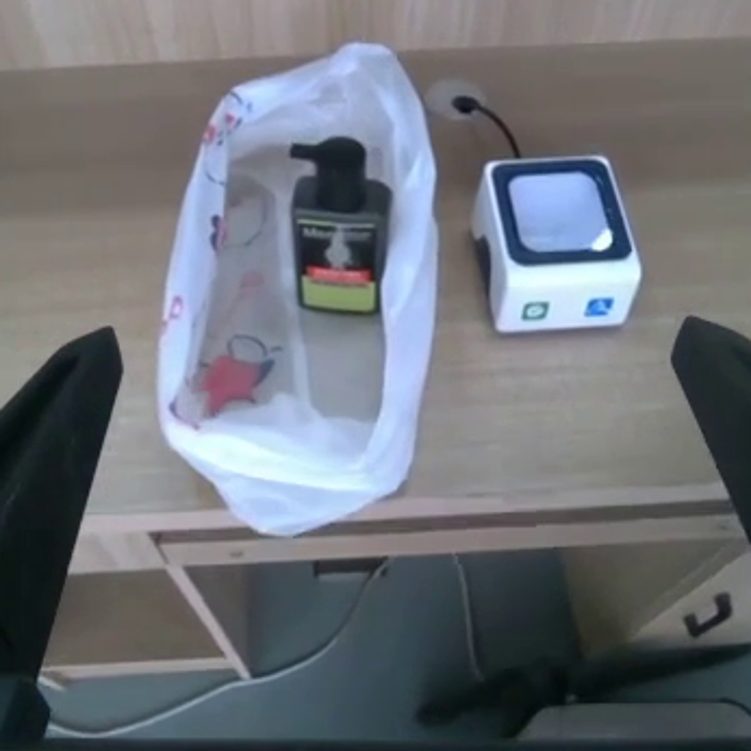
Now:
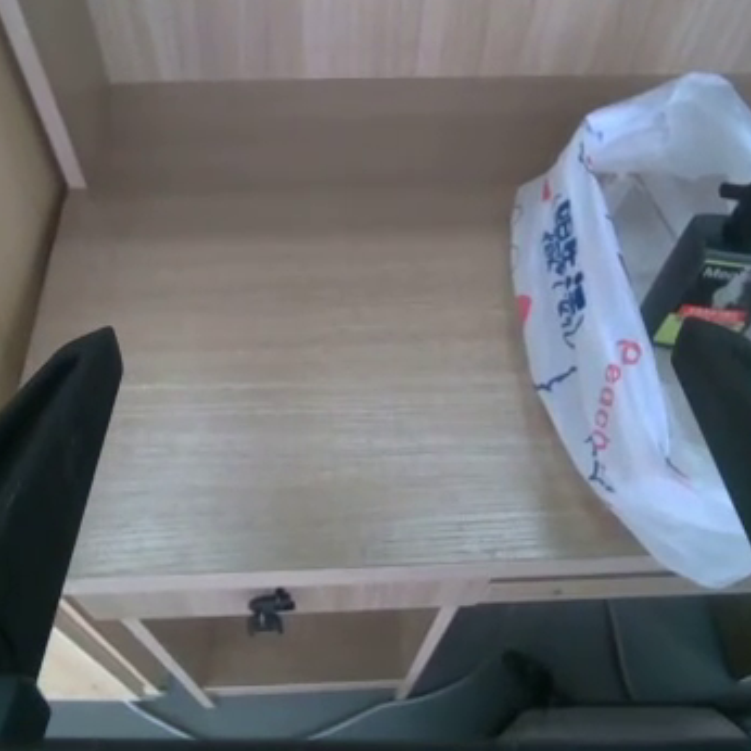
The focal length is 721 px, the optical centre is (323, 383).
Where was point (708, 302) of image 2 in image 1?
[326, 263]
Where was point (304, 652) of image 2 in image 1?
[141, 629]
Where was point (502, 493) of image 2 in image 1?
[117, 451]
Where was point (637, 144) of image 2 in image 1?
[309, 115]
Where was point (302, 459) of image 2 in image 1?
out of view
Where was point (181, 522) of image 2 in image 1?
out of view
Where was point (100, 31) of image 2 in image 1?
out of view
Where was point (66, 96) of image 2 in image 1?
out of view
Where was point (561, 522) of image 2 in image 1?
[166, 476]
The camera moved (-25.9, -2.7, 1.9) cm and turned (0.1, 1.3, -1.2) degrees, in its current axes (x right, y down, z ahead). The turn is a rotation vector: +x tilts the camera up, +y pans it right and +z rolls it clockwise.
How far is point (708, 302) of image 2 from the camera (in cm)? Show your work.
In image 1: (326, 263)
Lens distortion: small
Corrected for the turn = (326, 263) rotated by (-0.1, -1.3, 1.2) degrees = (312, 264)
Parallax in x = 312 - 708 = -396 px
Pixels from centre = 312 - 323 = -11 px
Depth = (focal length * move right - pixels from centre * move ahead) / parallax = (721 * (-25.9) - (-11) * 1.9) / (-396) = (-18673.9 - (-20.9)) / (-396) = -18653 / (-396) = 47.1 cm
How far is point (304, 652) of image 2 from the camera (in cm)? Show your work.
In image 1: (141, 629)
Lens distortion: small
Corrected for the turn = (141, 629) rotated by (-0.1, -1.3, 1.2) degrees = (118, 628)
Parallax in x = 118 - 304 = -186 px
Pixels from centre = 118 - 323 = -205 px
Depth = (focal length * move right - pixels from centre * move ahead) / parallax = (721 * (-25.9) - (-205) * 1.9) / (-186) = (-18673.9 - (-389.5)) / (-186) = -18284.4 / (-186) = 98.3 cm
